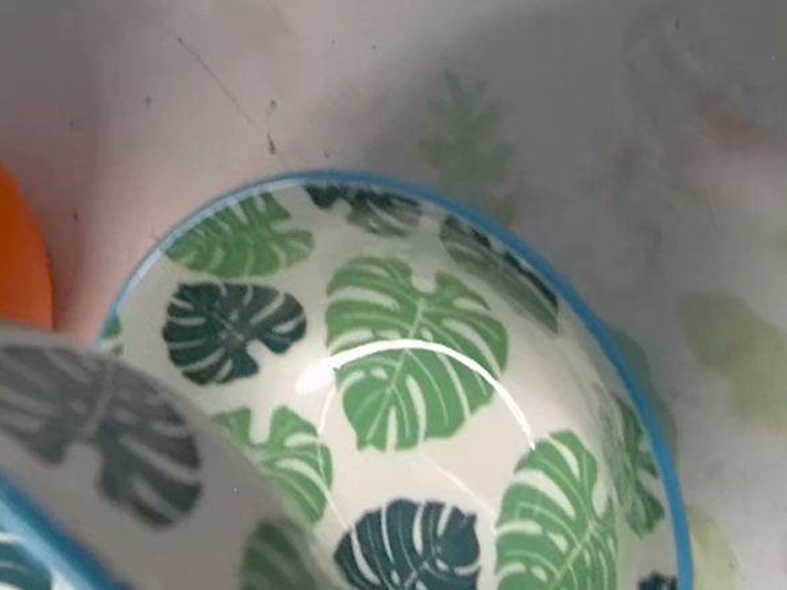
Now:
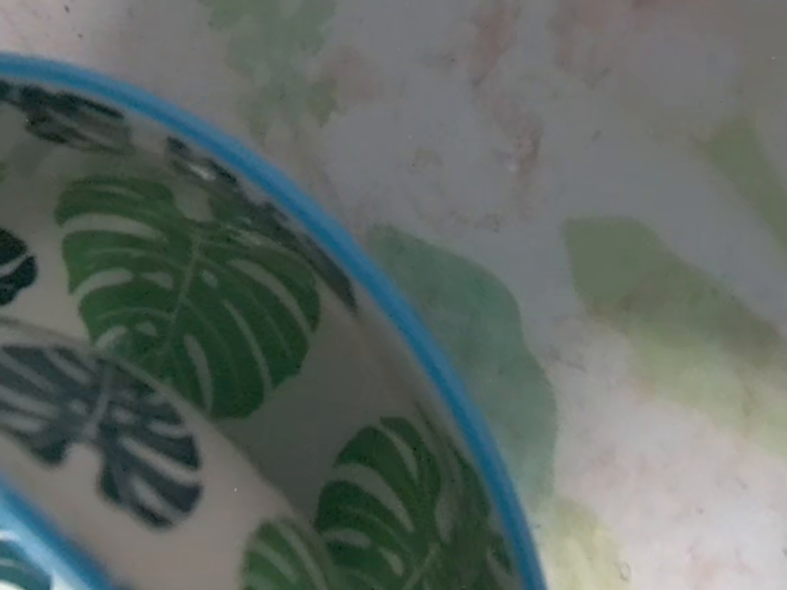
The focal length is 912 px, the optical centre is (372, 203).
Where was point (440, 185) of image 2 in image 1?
[590, 272]
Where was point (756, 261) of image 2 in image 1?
out of view
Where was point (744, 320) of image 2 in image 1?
out of view
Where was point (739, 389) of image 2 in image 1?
out of view
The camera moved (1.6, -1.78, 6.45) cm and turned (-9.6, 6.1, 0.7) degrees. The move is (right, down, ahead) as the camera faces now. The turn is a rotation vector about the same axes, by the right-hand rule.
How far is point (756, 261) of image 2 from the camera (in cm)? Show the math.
Same point in image 1: out of view, so can't triangulate
Depth: about 12.7 cm
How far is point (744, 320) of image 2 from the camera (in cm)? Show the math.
Same point in image 1: out of view, so can't triangulate
Depth: about 12.9 cm
